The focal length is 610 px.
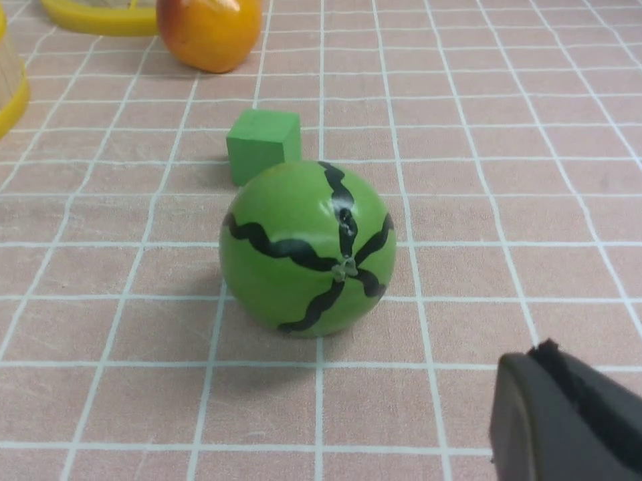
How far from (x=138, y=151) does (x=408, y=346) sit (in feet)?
0.740

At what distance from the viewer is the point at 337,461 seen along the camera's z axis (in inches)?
9.08

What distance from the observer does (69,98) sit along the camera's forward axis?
0.449 m

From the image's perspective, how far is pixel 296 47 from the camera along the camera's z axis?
507 mm

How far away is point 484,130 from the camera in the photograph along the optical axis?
406 mm

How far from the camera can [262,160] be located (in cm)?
34.8

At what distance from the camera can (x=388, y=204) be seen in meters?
0.348

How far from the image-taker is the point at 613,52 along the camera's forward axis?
48.7 centimetres

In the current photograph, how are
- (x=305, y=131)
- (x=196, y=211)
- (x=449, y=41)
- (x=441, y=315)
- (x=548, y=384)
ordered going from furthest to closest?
1. (x=449, y=41)
2. (x=305, y=131)
3. (x=196, y=211)
4. (x=441, y=315)
5. (x=548, y=384)

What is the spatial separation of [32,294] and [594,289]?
0.274 metres

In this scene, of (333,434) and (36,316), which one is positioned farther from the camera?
(36,316)

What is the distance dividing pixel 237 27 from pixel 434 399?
0.315 meters

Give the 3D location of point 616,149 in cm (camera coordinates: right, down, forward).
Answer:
(18.2, -5.6, 38.6)

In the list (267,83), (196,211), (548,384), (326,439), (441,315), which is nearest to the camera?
(548,384)

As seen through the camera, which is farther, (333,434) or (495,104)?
(495,104)

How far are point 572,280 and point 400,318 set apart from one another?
0.289 feet

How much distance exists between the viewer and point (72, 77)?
18.62 inches

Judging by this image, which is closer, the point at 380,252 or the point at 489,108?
the point at 380,252

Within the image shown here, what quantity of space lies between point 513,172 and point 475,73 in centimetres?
12.8

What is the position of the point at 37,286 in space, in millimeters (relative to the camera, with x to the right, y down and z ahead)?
(-143, 24, 302)

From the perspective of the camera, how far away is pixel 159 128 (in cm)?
41.4

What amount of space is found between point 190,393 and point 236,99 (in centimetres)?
25.2

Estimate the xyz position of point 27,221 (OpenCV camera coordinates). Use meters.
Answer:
(-0.167, -0.011, 0.341)
